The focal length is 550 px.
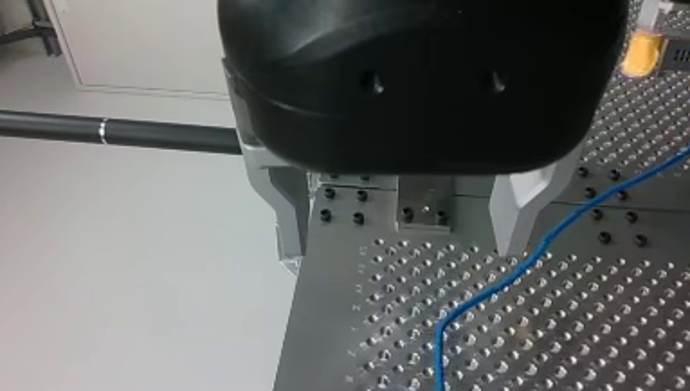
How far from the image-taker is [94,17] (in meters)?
1.740

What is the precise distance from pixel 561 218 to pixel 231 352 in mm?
894

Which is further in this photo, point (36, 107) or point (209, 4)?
point (36, 107)

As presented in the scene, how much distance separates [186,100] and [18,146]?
522mm

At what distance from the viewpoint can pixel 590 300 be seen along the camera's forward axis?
1.359 ft

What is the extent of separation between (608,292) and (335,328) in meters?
0.215

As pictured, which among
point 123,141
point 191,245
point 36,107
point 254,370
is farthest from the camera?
point 36,107

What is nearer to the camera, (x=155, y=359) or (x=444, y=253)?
(x=444, y=253)

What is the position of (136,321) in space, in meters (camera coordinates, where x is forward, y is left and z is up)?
(1.247, 0.471, -0.285)

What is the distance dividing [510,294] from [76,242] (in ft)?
4.269

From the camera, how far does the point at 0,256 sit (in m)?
1.389

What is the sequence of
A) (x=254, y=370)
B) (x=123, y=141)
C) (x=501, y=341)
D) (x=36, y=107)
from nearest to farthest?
(x=501, y=341)
(x=123, y=141)
(x=254, y=370)
(x=36, y=107)

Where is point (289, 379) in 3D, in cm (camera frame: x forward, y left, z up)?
(36.3, 3.7, -12.3)

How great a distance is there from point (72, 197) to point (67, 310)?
0.410m

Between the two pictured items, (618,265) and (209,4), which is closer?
(618,265)

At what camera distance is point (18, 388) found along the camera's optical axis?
1116 mm

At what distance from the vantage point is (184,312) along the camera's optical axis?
1268 mm

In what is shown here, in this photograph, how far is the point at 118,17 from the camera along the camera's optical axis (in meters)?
1.732

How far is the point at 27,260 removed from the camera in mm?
1380

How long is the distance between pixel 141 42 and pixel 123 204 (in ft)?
1.850

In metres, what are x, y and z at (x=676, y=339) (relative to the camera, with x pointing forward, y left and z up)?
(0.388, -0.241, -0.105)

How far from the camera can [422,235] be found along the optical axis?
0.467 m

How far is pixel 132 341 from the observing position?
1.207 metres
